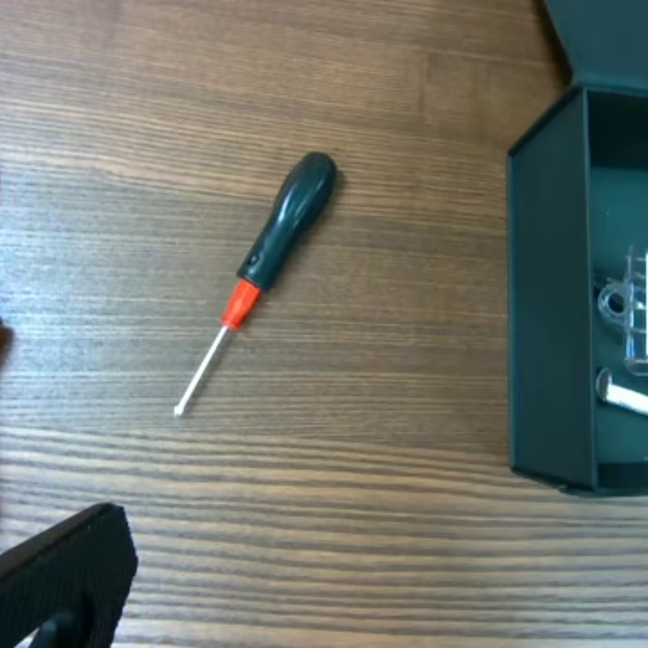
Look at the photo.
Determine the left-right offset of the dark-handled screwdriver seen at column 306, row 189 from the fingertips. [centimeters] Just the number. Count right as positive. -5.0
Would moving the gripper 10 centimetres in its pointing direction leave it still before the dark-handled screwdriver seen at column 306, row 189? yes
